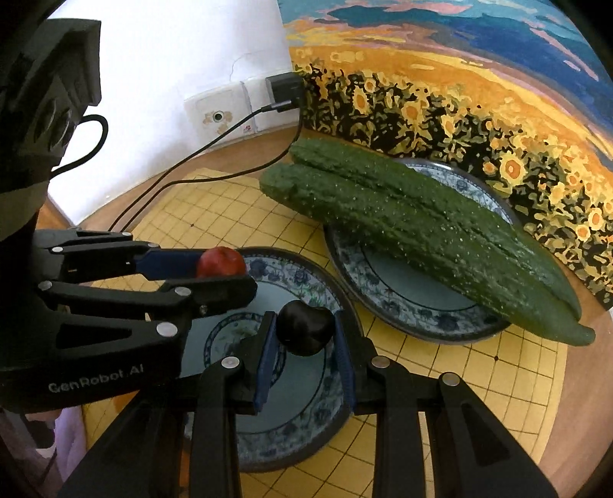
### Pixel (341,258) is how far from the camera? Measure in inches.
6.0 in.

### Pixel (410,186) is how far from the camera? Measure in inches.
5.2 in.

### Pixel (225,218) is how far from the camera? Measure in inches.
8.4 in.

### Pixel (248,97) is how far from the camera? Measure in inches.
10.4 in.

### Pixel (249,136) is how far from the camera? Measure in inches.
12.3 in.

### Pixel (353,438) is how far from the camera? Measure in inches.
4.0 in.

